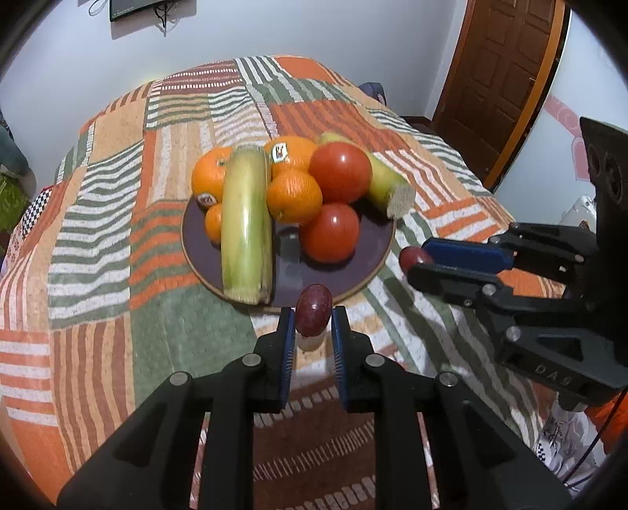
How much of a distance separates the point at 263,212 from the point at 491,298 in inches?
5.65

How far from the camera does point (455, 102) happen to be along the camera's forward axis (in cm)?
148.1

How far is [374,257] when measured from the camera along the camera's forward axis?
0.186 meters

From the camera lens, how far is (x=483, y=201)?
0.940ft

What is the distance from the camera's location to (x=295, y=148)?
192 mm

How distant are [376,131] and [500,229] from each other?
226 mm

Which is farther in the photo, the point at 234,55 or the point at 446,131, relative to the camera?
the point at 446,131

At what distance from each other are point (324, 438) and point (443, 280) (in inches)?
4.52

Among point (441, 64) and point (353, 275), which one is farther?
point (441, 64)

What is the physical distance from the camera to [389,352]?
0.151 m

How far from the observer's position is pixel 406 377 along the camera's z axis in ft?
0.222

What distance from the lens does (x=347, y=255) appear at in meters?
0.179

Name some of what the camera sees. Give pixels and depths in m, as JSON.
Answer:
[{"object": "grape", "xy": [313, 316], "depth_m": 0.116}]

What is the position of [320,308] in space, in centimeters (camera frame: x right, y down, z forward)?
(0.3, 2.7, 11.7)

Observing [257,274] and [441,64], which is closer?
[257,274]

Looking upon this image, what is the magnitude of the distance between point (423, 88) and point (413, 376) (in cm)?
226.4

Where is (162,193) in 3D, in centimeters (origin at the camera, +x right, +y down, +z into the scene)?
(-17.1, -6.7, 22.7)

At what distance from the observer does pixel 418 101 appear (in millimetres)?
1660
